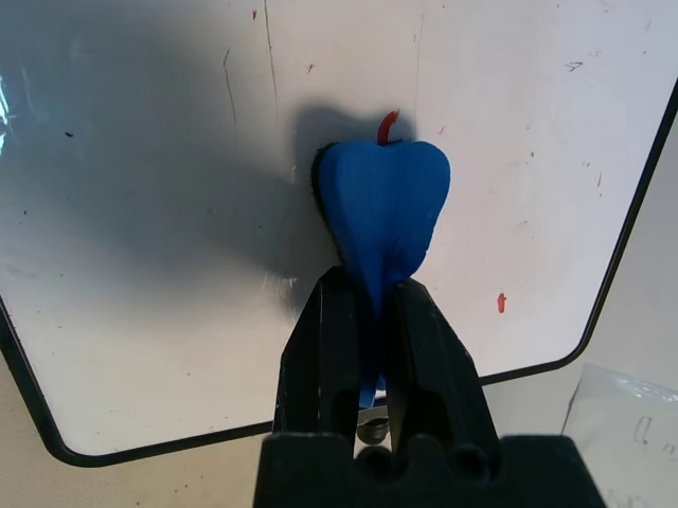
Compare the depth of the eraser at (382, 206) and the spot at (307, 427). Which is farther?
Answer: The eraser at (382, 206).
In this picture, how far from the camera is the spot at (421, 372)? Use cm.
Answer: 8.1 centimeters.
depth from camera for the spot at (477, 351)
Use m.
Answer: 0.164 meters.
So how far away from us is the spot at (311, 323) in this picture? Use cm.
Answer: 9.4 centimeters.
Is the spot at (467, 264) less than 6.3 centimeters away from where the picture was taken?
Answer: No.
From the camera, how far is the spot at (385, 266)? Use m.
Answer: 0.110 meters.
